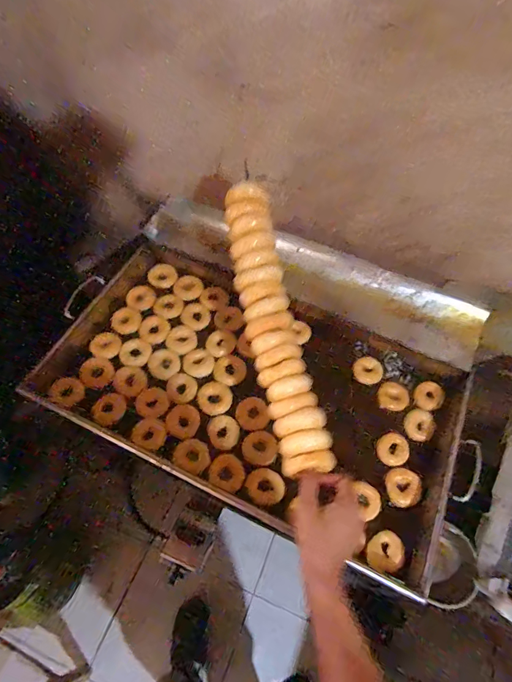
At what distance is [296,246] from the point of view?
0.932 meters

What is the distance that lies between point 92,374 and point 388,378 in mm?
684

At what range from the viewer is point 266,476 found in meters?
0.818

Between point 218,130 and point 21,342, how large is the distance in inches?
25.24

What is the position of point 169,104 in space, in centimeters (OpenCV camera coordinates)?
(-19.2, -52.5, 87.7)

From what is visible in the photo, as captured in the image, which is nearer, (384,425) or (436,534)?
(436,534)

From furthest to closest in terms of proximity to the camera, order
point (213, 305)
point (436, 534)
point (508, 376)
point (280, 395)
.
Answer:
point (213, 305), point (508, 376), point (436, 534), point (280, 395)

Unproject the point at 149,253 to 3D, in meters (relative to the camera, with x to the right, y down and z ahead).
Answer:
(-0.267, -0.221, 0.993)

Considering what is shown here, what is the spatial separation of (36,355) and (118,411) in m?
0.204

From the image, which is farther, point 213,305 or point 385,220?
point 213,305

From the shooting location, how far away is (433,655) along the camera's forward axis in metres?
0.740

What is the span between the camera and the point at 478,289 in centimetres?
87.1

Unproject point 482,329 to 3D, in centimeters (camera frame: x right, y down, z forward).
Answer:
(50.3, -2.5, 87.9)

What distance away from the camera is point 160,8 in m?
0.748

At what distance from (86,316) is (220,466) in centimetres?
45.3

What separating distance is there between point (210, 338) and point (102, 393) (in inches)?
10.75

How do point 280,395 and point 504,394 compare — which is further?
point 504,394

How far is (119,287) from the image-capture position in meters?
0.957

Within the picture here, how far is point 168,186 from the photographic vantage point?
37.50 inches

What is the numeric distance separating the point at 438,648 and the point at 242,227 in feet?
2.781

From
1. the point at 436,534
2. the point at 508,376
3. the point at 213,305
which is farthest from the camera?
the point at 213,305

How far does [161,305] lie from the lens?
99.5cm

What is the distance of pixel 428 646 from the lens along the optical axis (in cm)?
75.4
